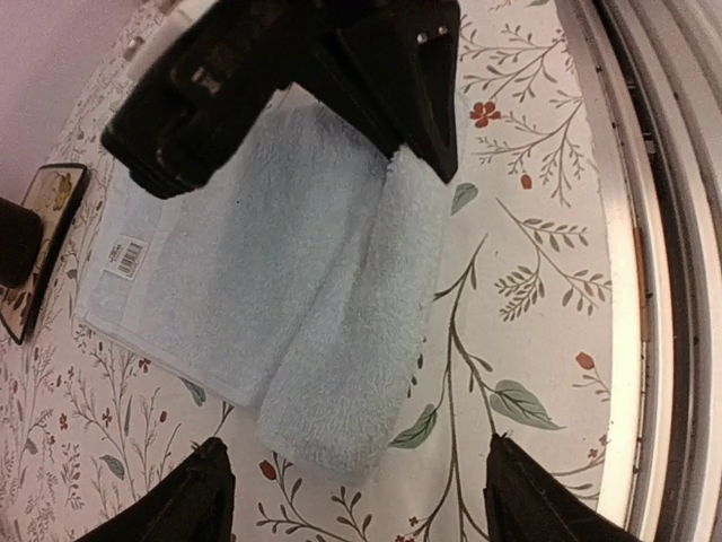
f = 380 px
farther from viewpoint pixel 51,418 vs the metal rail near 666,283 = pixel 51,418
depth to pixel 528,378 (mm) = 143
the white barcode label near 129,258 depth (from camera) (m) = 0.245
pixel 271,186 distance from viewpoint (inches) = 8.3
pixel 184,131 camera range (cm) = 6.2
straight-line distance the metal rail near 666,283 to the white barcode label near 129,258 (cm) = 32.6
